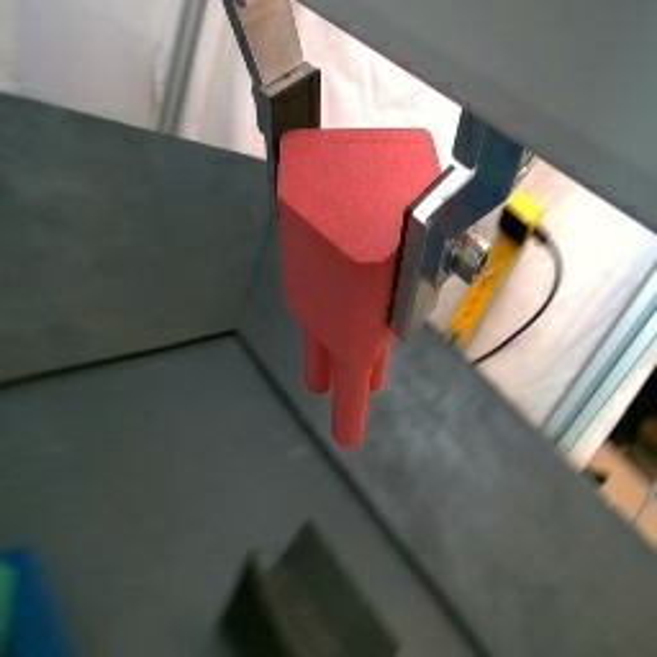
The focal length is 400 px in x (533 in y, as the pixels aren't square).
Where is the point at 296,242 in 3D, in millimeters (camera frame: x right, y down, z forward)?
(-8, -21, 125)

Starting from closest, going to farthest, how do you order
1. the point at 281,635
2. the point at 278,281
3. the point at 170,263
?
1. the point at 281,635
2. the point at 170,263
3. the point at 278,281

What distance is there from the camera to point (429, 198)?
9.9cm

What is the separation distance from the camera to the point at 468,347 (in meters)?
0.649

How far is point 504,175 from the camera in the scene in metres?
0.086

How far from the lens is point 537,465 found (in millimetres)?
498

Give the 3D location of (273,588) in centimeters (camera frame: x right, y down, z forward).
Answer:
(-4.4, 17.7, 36.6)

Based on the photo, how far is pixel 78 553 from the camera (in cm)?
31.5

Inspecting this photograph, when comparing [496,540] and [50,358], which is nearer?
[50,358]

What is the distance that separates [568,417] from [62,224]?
646 mm

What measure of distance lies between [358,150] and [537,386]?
0.572 m

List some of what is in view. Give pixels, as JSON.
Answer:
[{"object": "yellow cable", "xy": [527, 227]}]

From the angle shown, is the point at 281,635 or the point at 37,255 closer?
the point at 281,635

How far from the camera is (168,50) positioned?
0.913 metres

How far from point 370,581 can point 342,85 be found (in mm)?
618

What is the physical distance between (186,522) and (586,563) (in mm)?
444

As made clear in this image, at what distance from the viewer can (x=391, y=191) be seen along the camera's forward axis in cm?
12.0

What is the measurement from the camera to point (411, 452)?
517 mm
